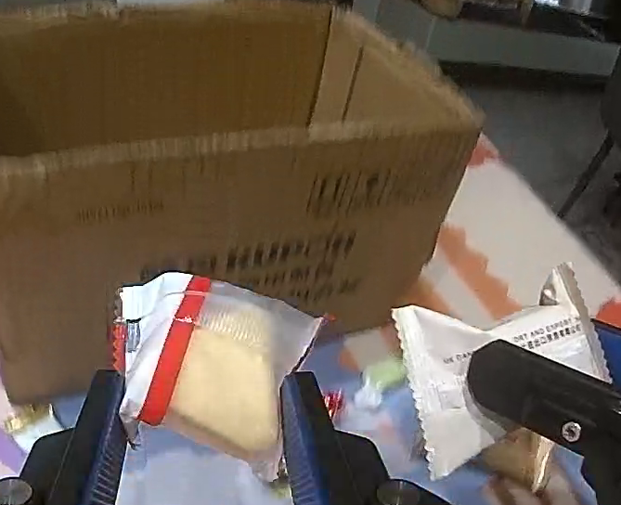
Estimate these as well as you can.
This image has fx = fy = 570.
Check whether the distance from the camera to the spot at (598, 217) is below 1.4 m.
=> no
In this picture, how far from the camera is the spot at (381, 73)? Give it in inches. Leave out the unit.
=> 12.9
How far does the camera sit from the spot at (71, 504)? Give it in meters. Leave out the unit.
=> 0.072
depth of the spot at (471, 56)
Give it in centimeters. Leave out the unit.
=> 238.6
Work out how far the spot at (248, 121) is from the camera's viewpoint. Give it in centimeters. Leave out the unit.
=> 37.5
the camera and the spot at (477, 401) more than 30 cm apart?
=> no
